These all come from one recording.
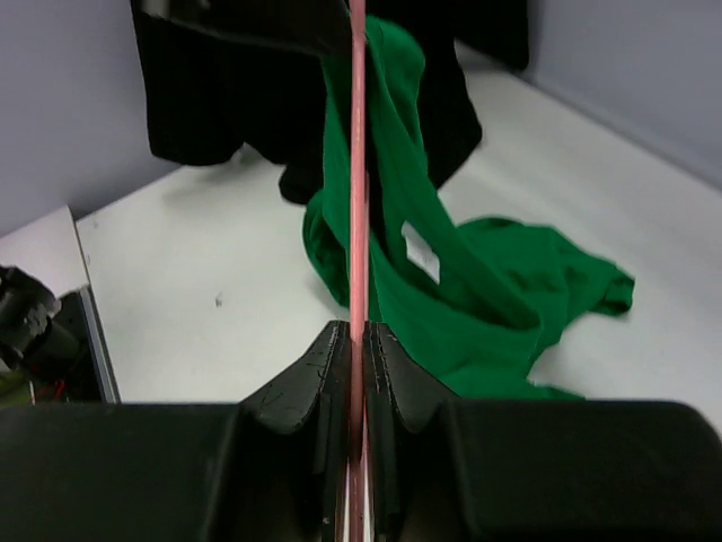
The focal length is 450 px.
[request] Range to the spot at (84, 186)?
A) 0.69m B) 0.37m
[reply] A
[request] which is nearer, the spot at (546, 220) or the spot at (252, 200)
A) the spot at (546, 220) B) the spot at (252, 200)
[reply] A
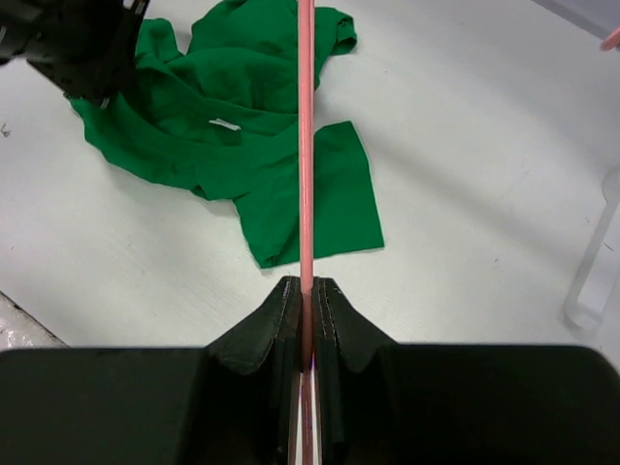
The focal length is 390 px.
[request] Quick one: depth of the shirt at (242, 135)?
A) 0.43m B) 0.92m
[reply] A
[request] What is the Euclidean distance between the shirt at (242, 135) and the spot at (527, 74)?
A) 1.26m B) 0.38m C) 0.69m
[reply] B
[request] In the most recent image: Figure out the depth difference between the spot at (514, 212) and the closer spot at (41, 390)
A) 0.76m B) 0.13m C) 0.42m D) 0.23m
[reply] C
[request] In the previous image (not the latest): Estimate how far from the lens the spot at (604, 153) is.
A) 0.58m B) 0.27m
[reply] A
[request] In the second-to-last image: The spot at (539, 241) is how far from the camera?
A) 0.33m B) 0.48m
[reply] B
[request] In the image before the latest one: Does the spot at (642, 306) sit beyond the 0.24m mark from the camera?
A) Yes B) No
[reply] A
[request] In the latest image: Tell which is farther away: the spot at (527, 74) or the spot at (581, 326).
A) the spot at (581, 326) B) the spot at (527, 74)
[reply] B
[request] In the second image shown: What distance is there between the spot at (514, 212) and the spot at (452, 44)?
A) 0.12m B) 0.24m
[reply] B
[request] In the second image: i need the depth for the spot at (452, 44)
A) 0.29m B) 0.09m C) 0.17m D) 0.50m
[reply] D
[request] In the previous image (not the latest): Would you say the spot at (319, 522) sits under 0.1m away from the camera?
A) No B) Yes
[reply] B
